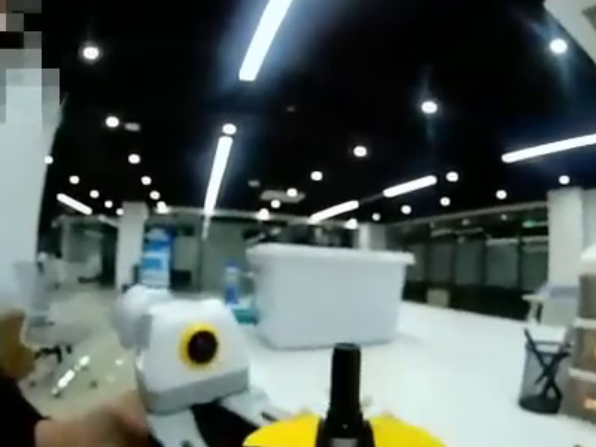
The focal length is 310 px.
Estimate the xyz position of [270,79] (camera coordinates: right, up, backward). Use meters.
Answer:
(-0.336, 1.534, -3.121)

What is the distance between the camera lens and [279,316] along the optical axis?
27.27 inches

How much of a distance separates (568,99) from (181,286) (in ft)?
22.811

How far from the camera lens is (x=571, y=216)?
373.6cm

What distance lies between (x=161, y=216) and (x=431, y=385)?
675.0cm

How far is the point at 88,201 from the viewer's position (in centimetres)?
609.5

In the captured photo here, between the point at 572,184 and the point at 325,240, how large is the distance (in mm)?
4604

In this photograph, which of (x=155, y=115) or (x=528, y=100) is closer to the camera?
(x=528, y=100)

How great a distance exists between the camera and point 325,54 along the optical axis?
2.652 meters

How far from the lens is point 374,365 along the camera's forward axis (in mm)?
579

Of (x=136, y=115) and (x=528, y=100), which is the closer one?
(x=528, y=100)

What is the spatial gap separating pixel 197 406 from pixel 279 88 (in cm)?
349.8

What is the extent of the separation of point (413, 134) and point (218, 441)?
4.244m

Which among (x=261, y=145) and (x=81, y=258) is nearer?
(x=261, y=145)

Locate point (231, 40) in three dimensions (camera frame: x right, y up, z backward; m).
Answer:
(-0.656, 1.669, -2.497)

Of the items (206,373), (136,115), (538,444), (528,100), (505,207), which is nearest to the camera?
(206,373)

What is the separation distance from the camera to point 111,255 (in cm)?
611.9

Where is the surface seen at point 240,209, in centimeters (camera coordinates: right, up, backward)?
(-113.2, 29.3, -617.2)

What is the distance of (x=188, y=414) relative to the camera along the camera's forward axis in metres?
0.162

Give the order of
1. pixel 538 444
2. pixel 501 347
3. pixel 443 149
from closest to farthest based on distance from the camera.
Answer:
pixel 538 444
pixel 501 347
pixel 443 149

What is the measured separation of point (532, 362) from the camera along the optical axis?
1.073ft

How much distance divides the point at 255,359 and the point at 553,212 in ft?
18.182

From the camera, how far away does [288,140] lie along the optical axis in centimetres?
449.0
